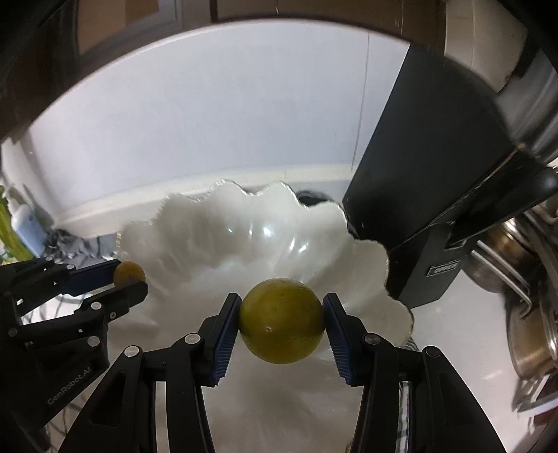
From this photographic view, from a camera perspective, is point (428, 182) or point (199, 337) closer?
point (199, 337)

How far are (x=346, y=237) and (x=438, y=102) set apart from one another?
13.6 centimetres

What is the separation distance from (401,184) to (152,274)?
0.251m

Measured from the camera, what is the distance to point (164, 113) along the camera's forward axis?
0.614 feet

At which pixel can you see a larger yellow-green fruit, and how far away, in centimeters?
[281, 321], 9.3 centimeters

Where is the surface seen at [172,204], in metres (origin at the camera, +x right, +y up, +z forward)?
(-0.119, 0.038, 0.211)

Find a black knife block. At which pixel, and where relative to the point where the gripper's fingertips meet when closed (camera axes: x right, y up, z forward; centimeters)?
(429,181), offset (9.0, 7.3, -2.2)

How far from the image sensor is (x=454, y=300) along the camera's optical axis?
0.635ft

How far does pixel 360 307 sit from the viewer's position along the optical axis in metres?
0.162

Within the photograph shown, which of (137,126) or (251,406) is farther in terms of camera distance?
(137,126)

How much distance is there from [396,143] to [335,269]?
0.121m

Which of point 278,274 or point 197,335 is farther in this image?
point 278,274

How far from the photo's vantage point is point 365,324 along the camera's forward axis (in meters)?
0.151

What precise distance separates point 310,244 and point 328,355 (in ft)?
0.343

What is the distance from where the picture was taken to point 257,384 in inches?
5.91

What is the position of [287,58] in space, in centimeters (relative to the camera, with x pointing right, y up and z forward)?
(0.5, 18.6, 16.2)

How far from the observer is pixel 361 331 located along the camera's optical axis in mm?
81

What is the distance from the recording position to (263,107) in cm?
20.5

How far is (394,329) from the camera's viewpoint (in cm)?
12.7
